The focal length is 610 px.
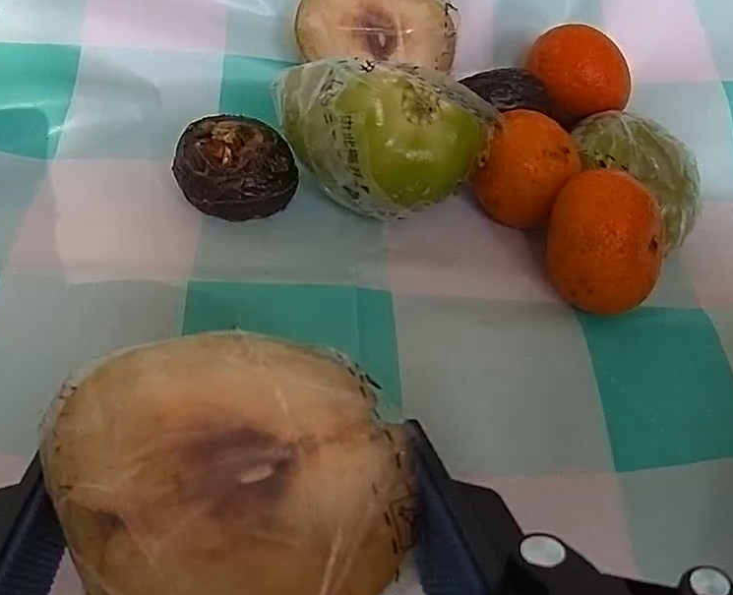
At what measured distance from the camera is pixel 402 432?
11.0cm

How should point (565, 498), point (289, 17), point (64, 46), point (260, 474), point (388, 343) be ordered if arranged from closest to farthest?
1. point (260, 474)
2. point (565, 498)
3. point (388, 343)
4. point (64, 46)
5. point (289, 17)

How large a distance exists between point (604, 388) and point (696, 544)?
53 millimetres

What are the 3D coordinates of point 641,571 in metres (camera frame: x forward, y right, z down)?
(0.130, 0.072, 0.067)

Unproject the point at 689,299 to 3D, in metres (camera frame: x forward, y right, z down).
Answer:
(0.193, 0.115, 0.001)

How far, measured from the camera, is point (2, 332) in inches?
5.66

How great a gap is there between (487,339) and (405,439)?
66 mm

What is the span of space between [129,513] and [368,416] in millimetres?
44

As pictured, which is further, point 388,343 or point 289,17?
point 289,17

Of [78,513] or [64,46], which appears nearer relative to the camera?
[78,513]

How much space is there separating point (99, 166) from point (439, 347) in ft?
0.421

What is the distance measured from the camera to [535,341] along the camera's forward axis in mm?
171

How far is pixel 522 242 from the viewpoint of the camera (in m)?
0.196

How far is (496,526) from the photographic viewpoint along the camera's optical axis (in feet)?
0.287

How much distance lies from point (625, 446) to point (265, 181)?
128mm

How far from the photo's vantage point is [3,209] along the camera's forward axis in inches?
6.76

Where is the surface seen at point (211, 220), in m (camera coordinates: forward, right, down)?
(0.182, -0.048, -0.024)

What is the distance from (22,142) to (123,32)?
0.206 feet

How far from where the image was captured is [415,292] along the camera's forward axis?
0.176 meters

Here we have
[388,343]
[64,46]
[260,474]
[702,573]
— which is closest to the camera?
[702,573]

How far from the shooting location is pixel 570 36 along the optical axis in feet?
0.686

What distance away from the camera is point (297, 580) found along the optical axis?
0.281ft
